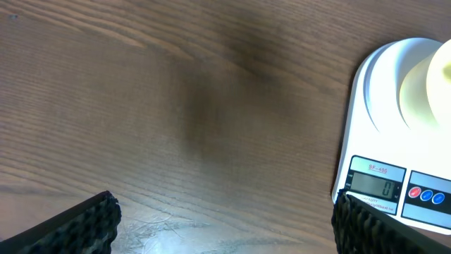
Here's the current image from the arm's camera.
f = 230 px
- the scale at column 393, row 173 separation from fingertips: 252mm.
